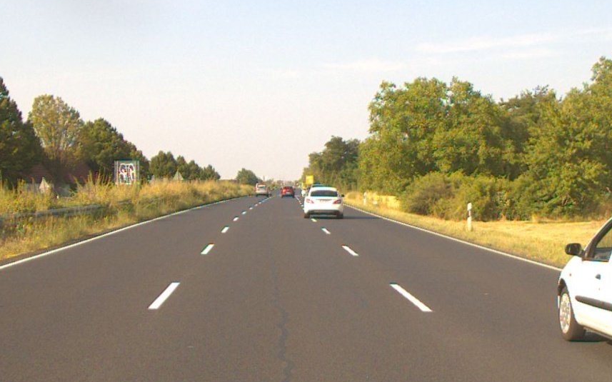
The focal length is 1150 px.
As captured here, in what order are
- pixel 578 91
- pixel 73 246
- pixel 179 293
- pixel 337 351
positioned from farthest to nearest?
pixel 578 91
pixel 73 246
pixel 179 293
pixel 337 351

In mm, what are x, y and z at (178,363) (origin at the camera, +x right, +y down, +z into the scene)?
(-1122, 1443, 10118)

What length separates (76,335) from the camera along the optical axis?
472 inches

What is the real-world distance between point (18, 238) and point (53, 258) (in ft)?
17.6

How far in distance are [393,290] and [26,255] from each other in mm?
11438

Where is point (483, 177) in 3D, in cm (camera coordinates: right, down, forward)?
(1204, -90, 7854)

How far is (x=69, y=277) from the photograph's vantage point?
19407mm

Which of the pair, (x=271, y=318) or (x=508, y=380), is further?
(x=271, y=318)

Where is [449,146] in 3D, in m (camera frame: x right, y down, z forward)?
(9.59, -2.83, 77.30)

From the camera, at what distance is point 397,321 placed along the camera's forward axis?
44.7 feet

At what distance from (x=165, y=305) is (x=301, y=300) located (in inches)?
75.7

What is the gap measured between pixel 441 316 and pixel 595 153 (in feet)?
179

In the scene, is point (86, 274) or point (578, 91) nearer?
point (86, 274)

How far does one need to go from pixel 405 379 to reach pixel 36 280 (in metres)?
10.8

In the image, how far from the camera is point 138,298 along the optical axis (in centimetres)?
1606

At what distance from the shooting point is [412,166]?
3128 inches

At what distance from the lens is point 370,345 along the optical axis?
11.5 metres

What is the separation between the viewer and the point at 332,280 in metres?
19.2

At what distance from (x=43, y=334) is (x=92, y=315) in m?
1.75

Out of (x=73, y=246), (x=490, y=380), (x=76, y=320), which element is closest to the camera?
(x=490, y=380)

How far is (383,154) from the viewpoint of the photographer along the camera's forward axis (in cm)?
7769

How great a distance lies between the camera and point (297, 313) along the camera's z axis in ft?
47.0

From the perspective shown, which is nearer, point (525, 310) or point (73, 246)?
point (525, 310)
